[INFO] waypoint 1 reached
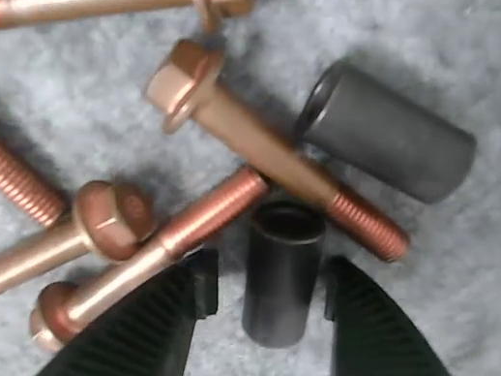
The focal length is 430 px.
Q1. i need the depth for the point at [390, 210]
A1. about 113 mm

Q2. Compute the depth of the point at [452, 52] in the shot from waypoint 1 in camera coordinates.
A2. about 96 mm

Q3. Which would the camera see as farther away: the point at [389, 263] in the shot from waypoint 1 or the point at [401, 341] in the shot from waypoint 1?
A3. the point at [389, 263] in the shot from waypoint 1

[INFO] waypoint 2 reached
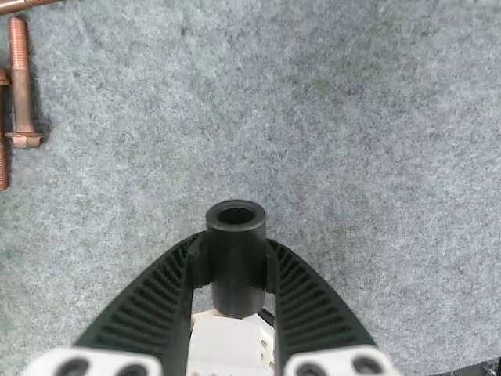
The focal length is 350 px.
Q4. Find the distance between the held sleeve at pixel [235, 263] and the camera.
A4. about 119 mm

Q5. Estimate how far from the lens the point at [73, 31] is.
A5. about 213 mm

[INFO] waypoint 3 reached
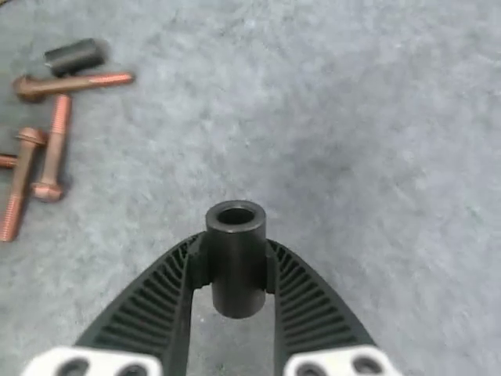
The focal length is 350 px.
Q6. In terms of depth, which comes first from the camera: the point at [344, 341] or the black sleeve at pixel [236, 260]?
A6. the point at [344, 341]

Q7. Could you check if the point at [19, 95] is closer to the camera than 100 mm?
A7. no

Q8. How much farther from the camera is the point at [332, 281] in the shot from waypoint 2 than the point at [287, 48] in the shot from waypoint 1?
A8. 153 mm

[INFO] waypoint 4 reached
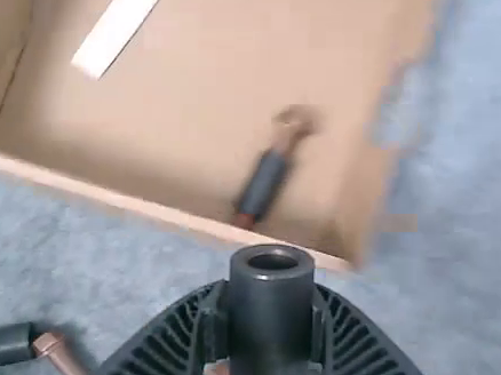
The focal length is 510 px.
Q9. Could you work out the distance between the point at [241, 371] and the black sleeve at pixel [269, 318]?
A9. about 18 mm

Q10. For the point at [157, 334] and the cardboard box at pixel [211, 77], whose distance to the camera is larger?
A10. the cardboard box at pixel [211, 77]

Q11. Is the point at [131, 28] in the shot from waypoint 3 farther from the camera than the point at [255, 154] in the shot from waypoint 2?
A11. yes

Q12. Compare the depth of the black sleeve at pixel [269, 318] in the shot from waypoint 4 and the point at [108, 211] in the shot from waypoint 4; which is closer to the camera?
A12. the black sleeve at pixel [269, 318] in the shot from waypoint 4

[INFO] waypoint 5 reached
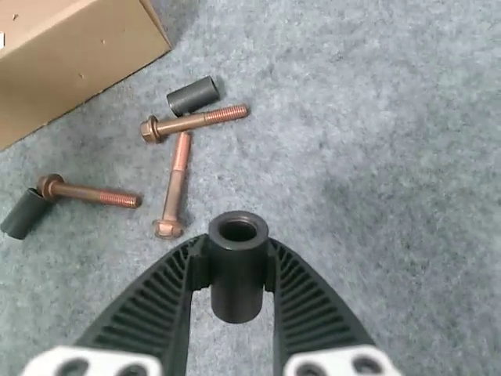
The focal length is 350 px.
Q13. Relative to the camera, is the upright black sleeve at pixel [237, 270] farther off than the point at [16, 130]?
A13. no

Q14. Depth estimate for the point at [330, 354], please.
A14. about 76 mm

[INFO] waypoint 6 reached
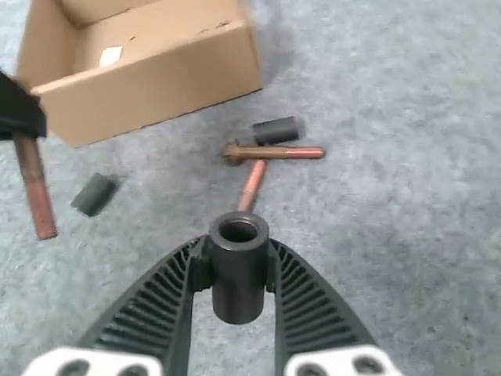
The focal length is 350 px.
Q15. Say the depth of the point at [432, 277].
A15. about 216 mm

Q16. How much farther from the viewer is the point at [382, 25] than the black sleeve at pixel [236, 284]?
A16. about 206 mm

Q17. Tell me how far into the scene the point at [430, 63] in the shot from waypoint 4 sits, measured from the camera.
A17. about 294 mm

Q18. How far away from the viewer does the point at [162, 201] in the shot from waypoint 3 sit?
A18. about 246 mm

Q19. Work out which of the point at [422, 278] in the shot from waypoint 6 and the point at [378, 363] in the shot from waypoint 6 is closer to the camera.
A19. the point at [378, 363] in the shot from waypoint 6

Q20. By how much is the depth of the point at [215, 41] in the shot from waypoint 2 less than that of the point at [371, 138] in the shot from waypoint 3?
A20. 52 mm

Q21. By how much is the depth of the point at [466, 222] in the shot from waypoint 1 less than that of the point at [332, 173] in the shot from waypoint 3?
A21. 146 mm

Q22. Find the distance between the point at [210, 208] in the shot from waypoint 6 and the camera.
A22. about 267 mm

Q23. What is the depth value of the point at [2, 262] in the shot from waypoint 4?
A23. about 263 mm

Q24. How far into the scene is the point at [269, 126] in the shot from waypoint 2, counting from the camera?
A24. about 227 mm

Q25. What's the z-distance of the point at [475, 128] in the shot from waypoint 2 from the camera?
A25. about 231 mm

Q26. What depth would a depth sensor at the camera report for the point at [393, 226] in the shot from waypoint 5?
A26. about 212 mm

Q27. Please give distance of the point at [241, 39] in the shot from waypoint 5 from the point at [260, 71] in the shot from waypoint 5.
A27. about 34 mm

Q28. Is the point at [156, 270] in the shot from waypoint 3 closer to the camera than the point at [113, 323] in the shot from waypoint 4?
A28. yes

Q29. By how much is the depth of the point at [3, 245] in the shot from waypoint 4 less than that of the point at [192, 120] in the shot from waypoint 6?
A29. 49 mm

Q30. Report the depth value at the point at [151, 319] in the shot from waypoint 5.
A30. about 88 mm

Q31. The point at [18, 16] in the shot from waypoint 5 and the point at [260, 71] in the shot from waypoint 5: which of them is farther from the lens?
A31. the point at [18, 16] in the shot from waypoint 5

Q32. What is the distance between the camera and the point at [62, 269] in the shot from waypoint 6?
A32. about 266 mm

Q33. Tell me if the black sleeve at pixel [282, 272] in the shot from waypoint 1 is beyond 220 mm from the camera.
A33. no

